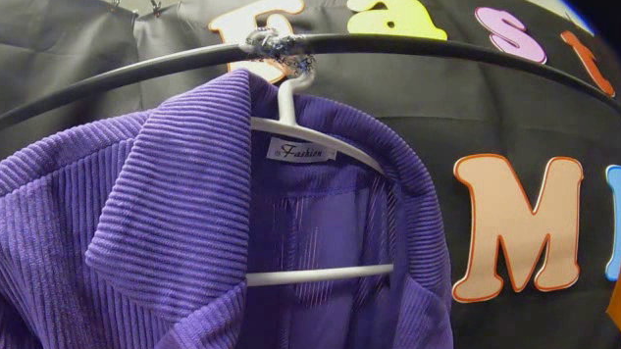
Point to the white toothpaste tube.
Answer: I don't see a white toothpaste tube.
For pixel (442,204) and pixel (255,101), how much farther from the camera is the first? [inches]
Answer: About 14.5 inches.
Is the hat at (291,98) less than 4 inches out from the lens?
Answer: I can't spot any hat.
Checking: how far is the rail at (121,73) from my camera right now? [inches]
Answer: About 7.9 inches.
